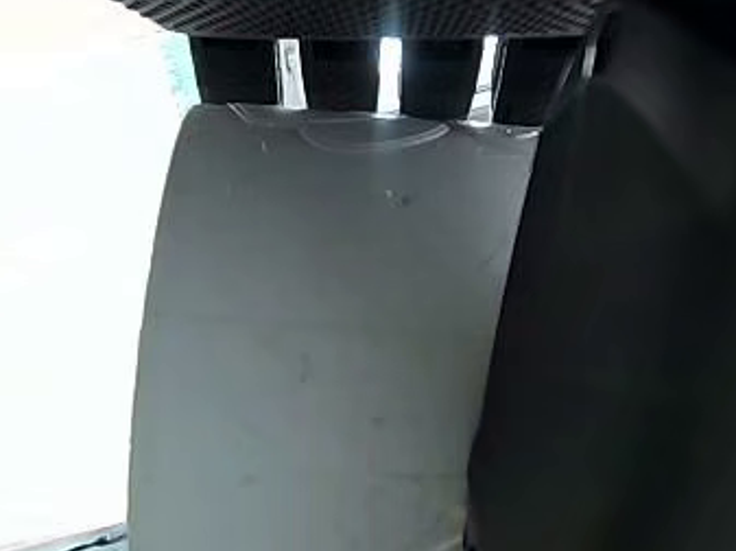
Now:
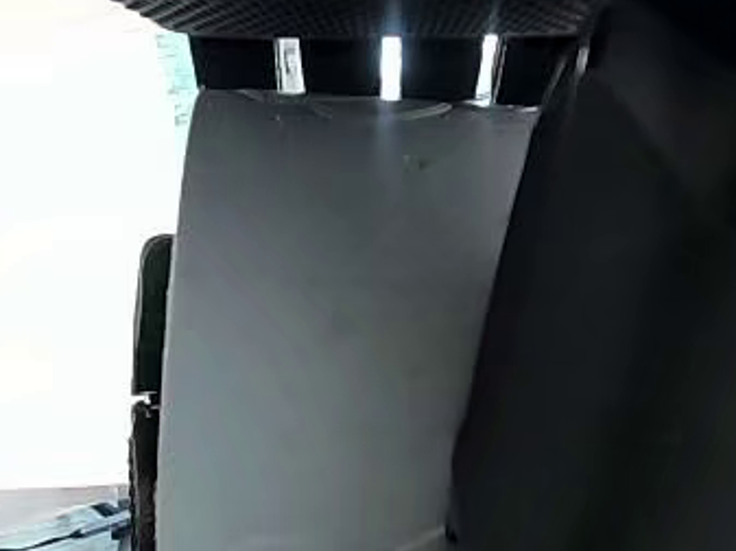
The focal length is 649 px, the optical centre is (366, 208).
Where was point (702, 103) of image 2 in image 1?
on the gripper
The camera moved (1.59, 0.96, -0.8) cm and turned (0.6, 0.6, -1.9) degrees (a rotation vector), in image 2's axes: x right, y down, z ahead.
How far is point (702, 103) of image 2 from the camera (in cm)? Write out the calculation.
Match in image 1: it moves with the camera, so can't triangulate
Depth by eye ≈ 4.7 cm
